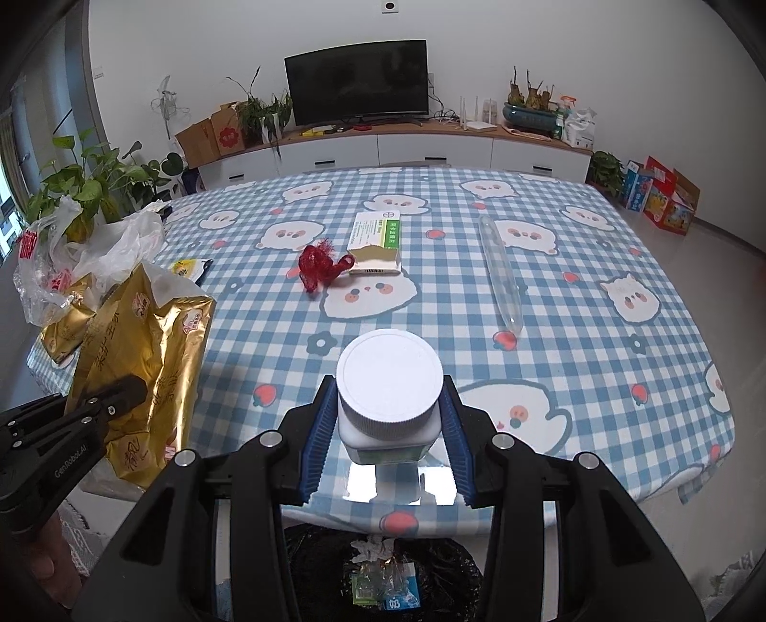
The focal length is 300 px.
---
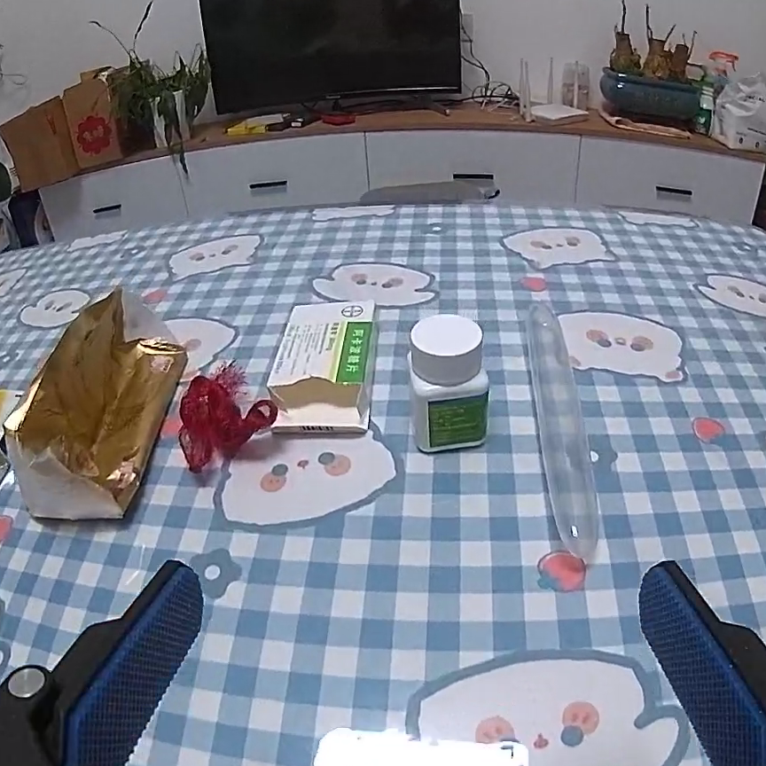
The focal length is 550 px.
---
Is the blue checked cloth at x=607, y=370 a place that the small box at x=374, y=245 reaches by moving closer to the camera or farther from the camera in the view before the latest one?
Closer.
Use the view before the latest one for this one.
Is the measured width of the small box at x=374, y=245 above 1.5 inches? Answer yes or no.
Yes.
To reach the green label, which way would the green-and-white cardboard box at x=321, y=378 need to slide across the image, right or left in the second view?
Right.
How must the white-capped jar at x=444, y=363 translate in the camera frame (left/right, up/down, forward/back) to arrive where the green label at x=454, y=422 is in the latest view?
Right 0.2 inches; down 1.2 inches; forward 1.0 inches.
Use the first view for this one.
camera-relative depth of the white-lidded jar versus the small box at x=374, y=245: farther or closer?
Closer.
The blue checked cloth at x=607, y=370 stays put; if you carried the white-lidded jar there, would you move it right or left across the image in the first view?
Right.
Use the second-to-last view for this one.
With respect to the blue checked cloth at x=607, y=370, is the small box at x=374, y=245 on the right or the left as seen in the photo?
Left.
